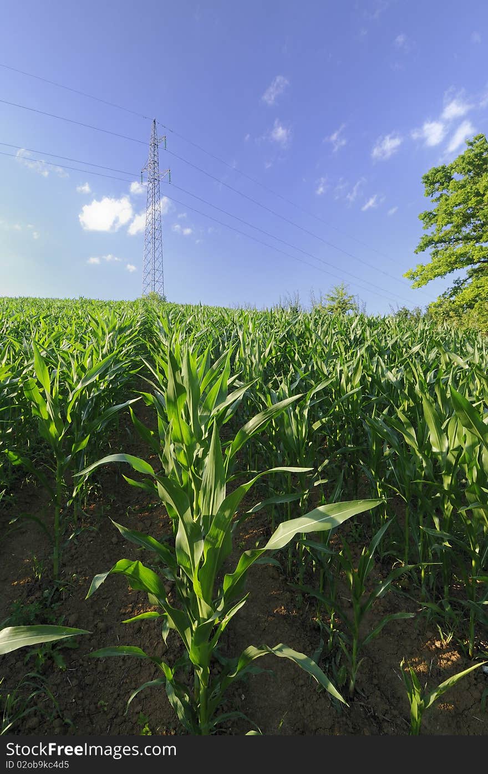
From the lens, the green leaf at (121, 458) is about four feet away.
